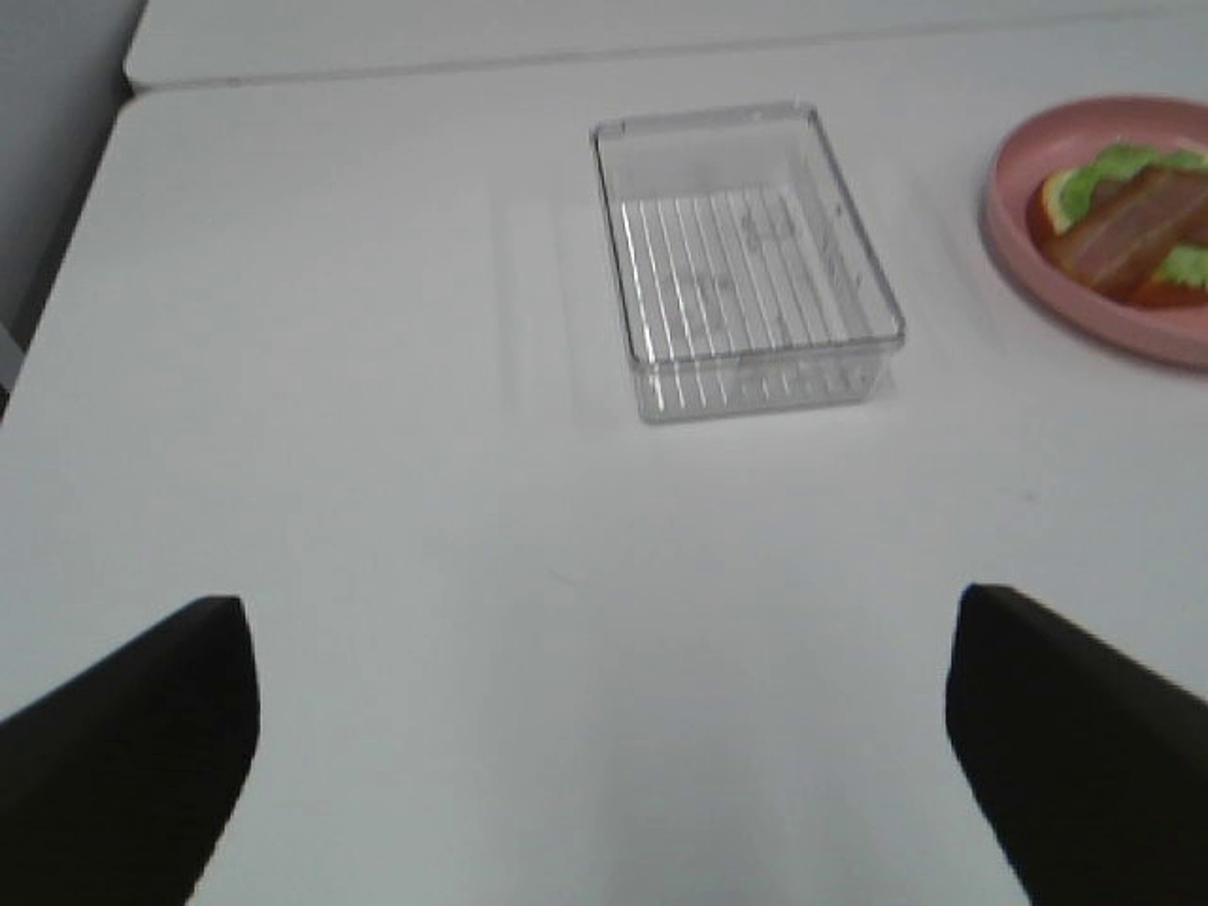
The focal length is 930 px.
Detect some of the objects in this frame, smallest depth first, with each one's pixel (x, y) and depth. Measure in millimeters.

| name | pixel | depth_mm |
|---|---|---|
| green lettuce | [1184, 265] | 493 |
| brown meat piece | [1118, 246] | 495 |
| brown meat piece | [1105, 189] | 528 |
| clear plastic tray | [750, 278] | 540 |
| pink plate | [1069, 134] | 582 |

